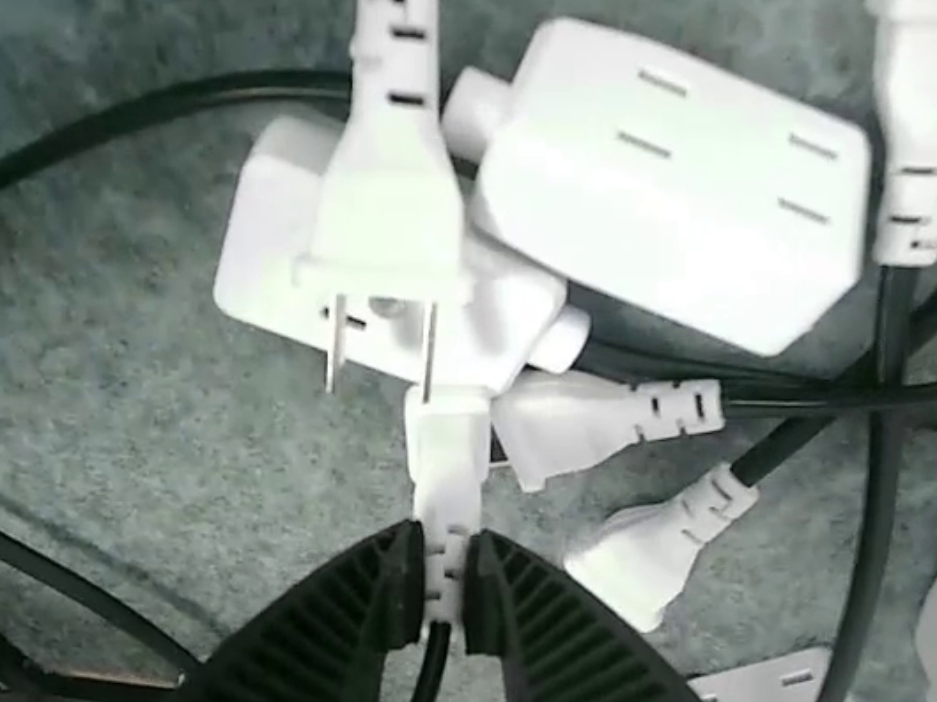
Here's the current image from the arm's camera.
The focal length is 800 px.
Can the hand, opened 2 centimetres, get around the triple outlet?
No

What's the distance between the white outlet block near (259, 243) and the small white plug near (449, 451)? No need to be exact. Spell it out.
Four centimetres

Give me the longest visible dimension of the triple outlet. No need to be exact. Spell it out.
Six centimetres

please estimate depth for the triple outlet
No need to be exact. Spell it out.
Ten centimetres

